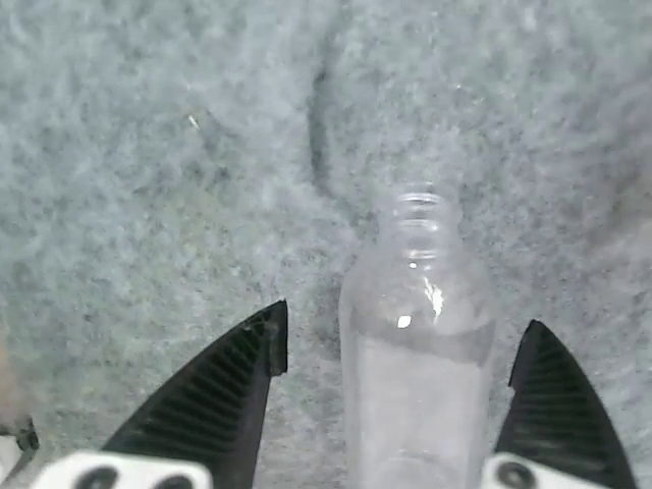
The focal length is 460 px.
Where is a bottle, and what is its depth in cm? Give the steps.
Position in the image: (418, 325)
Edge pixels: (340, 336), (493, 336)
Size in the image = 493 - 340 = 153 px
True size ≈ 5.0 cm
Distance from the camera = focal length · true size / size in the image = 460 · 5.0 / 153 = 15.0 cm
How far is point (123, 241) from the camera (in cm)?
14.2
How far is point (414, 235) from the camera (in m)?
0.14
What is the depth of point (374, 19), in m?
0.11
